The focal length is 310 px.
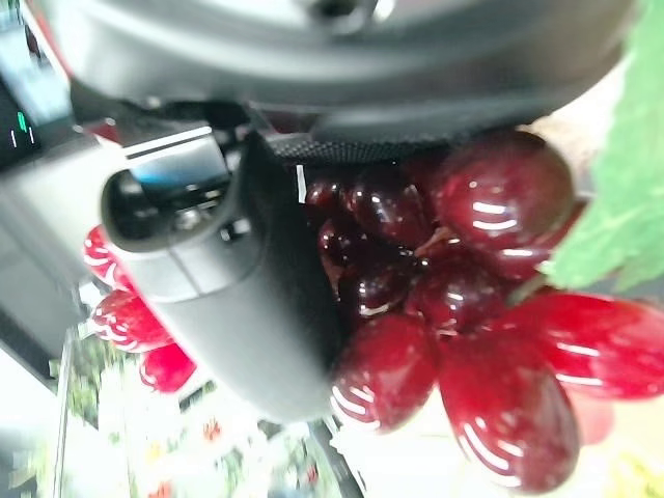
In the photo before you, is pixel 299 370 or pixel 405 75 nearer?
pixel 405 75

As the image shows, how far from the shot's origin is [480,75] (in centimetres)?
4.7

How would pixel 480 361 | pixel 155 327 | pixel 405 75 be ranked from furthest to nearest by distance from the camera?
pixel 155 327 > pixel 480 361 > pixel 405 75

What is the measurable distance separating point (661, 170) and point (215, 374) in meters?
0.11

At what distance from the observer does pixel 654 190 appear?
0.07 metres

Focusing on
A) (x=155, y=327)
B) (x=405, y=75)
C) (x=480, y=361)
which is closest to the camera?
(x=405, y=75)

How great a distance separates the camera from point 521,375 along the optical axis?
6.5 centimetres

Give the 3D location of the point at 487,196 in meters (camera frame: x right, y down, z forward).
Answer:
(0.032, -0.012, 0.064)

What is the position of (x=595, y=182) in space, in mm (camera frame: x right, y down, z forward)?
(60, -17, 71)

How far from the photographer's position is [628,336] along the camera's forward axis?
63 mm

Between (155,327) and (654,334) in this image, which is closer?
(654,334)

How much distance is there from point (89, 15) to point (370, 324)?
7.6cm

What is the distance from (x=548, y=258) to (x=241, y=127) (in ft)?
0.23

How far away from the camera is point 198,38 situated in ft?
0.13

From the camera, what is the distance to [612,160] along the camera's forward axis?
71 mm

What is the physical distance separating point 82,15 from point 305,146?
0.05 meters

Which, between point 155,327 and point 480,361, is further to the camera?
point 155,327

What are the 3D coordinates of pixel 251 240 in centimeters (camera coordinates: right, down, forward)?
(-1.3, -0.3, 5.2)

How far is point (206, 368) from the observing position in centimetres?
6.9

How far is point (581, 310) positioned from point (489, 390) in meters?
0.03

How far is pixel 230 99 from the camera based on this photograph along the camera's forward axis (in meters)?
0.05

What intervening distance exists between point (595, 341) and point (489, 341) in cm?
2.0

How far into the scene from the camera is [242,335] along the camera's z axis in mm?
60
